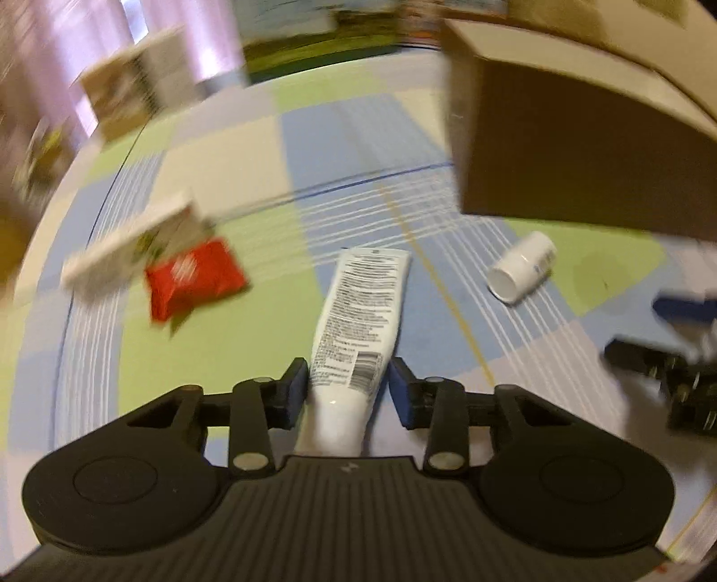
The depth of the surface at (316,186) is 27.1 cm.
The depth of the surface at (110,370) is 18.1 cm.
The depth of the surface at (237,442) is 6.7 cm.
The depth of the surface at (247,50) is 39.7 cm.
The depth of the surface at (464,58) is 18.2 cm.
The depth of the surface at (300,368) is 13.9 cm.
